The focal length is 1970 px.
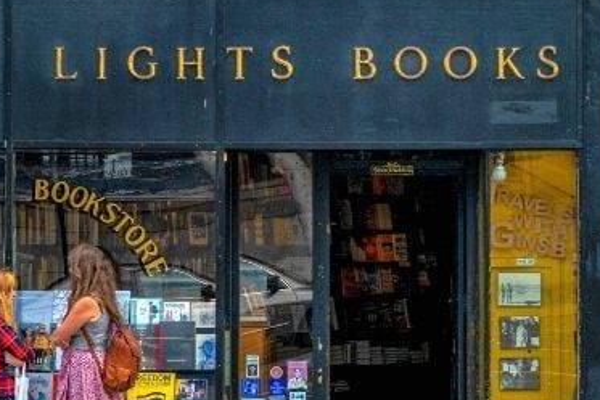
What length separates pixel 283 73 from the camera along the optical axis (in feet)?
44.3

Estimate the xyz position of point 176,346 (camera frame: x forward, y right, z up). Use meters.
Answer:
(13.61, -0.85, -1.01)

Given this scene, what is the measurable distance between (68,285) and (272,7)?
7.82ft

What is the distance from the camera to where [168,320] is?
13603 millimetres

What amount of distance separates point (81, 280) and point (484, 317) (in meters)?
2.79

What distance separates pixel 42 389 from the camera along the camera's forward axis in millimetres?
13621

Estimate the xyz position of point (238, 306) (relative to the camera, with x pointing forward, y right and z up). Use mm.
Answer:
(13698, -424, -736)

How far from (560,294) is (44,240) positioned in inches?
140

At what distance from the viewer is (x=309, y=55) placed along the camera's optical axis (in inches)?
532

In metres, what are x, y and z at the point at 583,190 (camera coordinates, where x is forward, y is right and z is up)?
(13.45, 1.92, 0.07)

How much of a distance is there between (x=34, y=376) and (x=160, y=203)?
4.87 feet

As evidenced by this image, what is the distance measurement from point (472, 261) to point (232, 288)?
1.67 meters

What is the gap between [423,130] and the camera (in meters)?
13.5

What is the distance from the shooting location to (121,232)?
13.6 metres

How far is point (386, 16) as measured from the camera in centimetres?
1352

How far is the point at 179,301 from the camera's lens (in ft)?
44.6

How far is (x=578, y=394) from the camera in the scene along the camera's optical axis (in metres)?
13.5

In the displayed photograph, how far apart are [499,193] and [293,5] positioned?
191 cm
